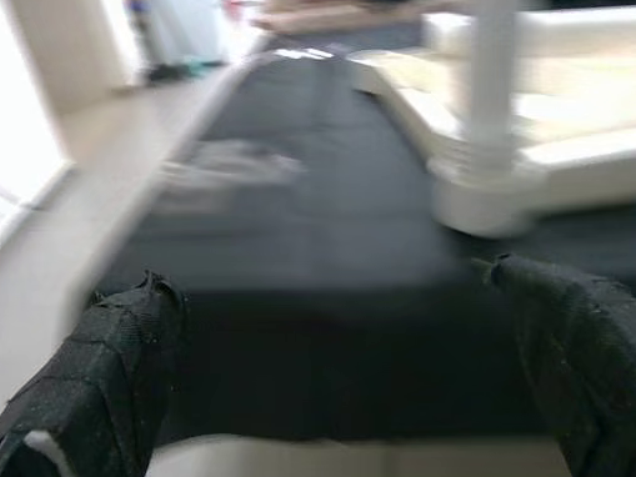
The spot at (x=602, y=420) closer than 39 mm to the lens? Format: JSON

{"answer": false}

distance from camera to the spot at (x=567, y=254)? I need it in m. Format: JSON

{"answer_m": 0.286}

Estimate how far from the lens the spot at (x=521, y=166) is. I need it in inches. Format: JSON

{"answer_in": 11.5}

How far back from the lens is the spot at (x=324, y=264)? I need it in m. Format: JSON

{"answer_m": 0.305}

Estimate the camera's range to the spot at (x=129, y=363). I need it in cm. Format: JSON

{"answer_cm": 7.5}

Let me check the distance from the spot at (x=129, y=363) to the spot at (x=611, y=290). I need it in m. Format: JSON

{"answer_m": 0.073}

